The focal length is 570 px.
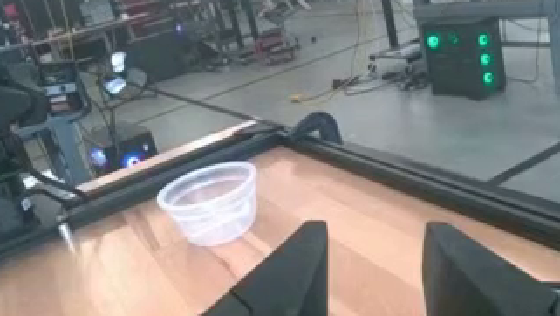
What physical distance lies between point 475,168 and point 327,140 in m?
1.88

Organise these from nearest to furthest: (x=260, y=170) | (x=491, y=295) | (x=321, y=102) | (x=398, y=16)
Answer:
(x=491, y=295) < (x=260, y=170) < (x=321, y=102) < (x=398, y=16)

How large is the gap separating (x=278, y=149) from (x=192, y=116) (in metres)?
3.19

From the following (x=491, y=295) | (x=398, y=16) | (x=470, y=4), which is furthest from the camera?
(x=398, y=16)

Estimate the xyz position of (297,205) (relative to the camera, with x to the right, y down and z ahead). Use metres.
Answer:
(0.021, 0.053, 0.635)

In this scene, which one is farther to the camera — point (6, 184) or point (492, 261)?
point (6, 184)

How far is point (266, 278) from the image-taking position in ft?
0.26

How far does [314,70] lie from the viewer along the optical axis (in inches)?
173.44

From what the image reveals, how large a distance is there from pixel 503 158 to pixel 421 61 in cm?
167.9

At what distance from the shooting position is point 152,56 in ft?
15.63

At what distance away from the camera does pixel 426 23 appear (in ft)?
11.60

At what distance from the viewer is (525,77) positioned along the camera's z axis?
3.52m

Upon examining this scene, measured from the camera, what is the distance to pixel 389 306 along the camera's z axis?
409 millimetres

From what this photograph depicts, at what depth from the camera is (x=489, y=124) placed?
2962 millimetres

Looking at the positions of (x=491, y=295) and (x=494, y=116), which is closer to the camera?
(x=491, y=295)

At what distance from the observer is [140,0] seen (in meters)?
4.68

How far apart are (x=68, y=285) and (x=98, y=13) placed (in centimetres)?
438.2

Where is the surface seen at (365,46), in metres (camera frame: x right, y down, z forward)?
(0.718, -0.928, 4.663)

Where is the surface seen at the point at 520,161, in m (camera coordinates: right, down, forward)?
(1.070, 0.015, 2.425)

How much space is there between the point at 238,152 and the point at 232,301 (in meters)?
0.77

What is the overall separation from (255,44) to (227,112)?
120.1 cm

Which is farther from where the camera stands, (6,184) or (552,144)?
(552,144)

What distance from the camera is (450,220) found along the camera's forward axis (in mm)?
506
